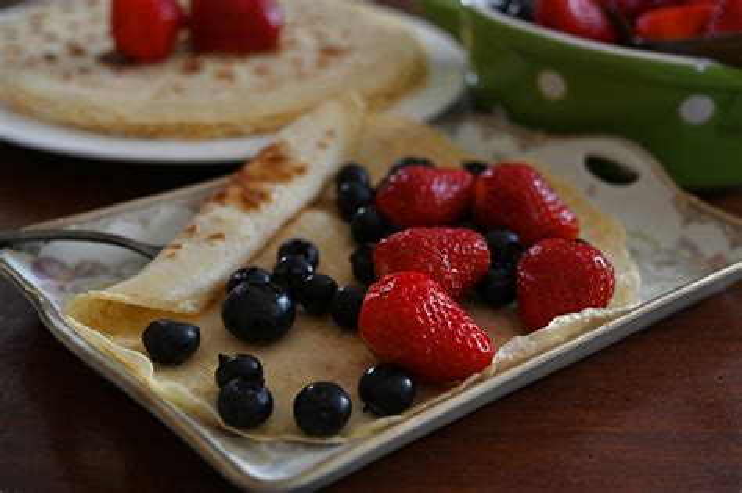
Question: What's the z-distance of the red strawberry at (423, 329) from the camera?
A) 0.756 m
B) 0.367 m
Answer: B

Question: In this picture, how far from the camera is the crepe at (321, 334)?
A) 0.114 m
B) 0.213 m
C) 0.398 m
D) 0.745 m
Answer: C

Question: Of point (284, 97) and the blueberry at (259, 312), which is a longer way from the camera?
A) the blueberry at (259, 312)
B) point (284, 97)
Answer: B

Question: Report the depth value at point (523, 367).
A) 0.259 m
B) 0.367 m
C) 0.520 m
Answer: B

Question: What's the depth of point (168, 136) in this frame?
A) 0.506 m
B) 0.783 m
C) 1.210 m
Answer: A

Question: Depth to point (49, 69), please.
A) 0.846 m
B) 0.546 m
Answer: B

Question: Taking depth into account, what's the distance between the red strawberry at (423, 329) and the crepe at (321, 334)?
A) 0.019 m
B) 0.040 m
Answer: B

